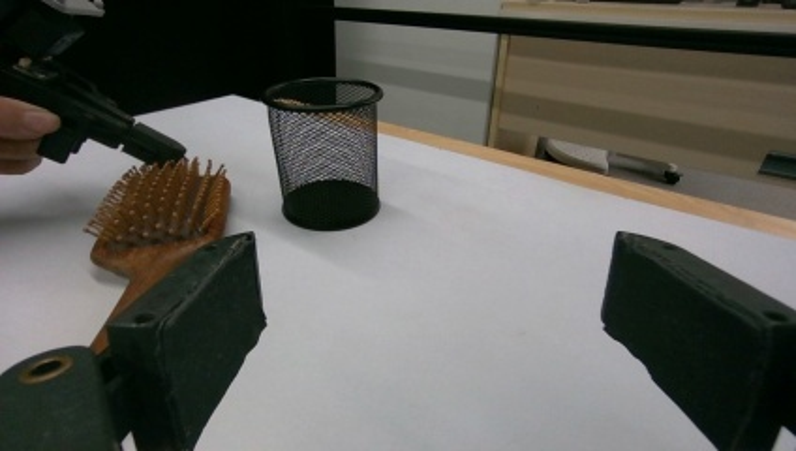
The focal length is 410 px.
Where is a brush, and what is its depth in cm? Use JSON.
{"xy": [164, 213], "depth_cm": 27.7}
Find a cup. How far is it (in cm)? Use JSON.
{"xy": [325, 156], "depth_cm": 29.1}
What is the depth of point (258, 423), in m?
0.180
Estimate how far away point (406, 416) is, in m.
0.184
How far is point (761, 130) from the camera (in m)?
1.099
